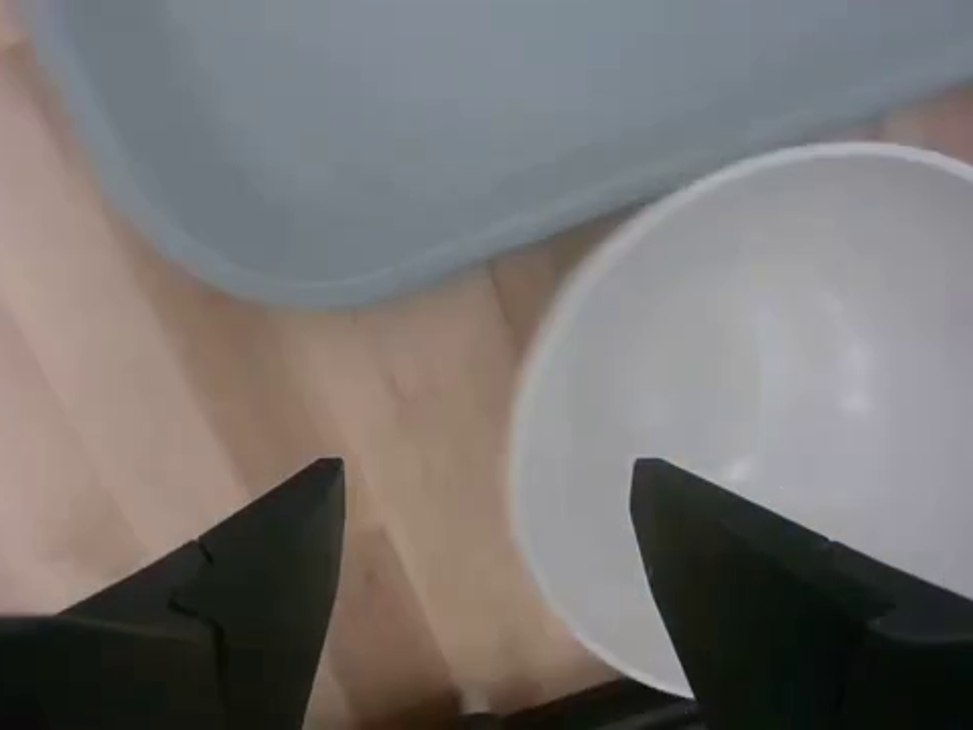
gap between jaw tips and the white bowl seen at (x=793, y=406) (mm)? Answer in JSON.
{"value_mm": 172}
